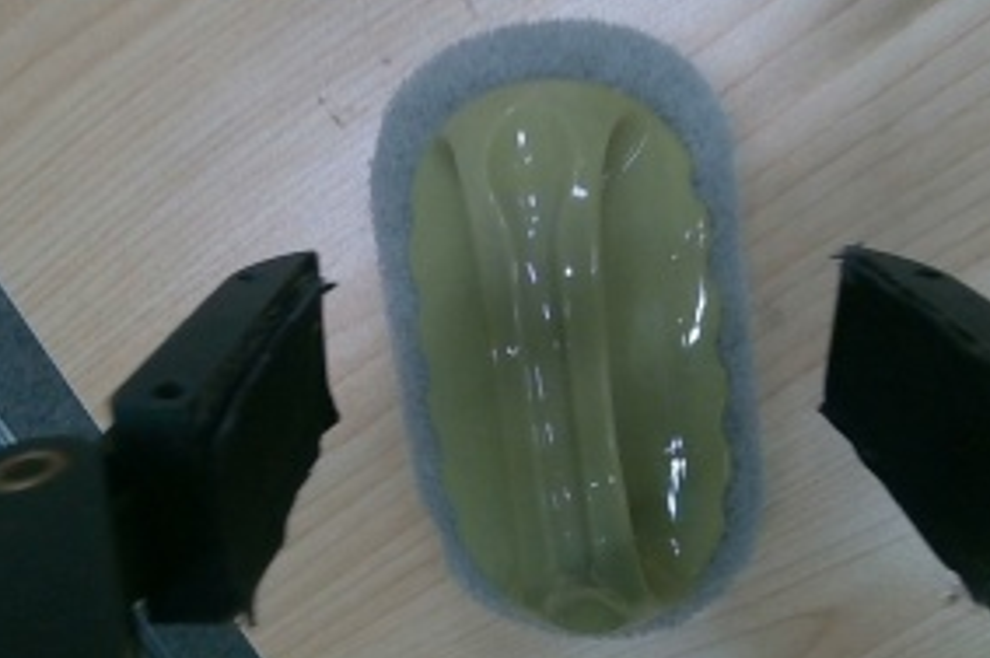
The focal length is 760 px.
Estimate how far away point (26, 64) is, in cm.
19.6
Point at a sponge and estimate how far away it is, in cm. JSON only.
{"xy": [554, 183], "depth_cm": 14.1}
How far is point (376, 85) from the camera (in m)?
0.18
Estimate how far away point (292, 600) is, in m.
0.21
